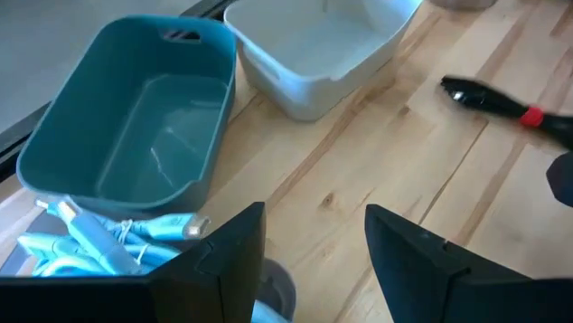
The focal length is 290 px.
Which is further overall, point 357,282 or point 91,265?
point 357,282

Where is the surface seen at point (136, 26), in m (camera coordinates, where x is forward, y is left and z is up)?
(0.317, 0.162, 0.145)

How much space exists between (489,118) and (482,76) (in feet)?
0.213

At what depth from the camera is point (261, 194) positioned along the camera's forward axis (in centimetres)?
30.4

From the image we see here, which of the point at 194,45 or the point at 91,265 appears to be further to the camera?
the point at 194,45

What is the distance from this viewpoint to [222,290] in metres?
0.061

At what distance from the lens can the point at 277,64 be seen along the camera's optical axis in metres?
0.274

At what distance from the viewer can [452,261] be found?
64mm

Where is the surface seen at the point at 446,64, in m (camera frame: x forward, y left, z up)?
(0.376, -0.206, 0.125)

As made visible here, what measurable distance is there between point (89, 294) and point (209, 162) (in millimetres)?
243

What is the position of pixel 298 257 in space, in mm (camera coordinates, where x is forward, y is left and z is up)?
(276, -12, -91)

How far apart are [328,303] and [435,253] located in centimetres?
21.7

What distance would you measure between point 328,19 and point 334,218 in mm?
282

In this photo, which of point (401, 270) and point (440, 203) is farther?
point (440, 203)

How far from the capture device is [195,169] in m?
0.315

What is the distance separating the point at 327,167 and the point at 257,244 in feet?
0.764

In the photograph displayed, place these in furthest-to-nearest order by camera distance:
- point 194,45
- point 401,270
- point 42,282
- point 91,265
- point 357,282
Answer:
point 194,45, point 357,282, point 91,265, point 401,270, point 42,282

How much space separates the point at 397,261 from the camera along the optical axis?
8.0 centimetres

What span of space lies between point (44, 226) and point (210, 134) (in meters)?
0.170

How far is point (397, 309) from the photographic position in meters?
0.081

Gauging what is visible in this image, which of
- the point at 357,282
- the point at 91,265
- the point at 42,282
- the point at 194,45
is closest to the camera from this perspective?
the point at 42,282

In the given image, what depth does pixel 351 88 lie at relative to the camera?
34.2 centimetres

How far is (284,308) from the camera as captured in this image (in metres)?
0.249
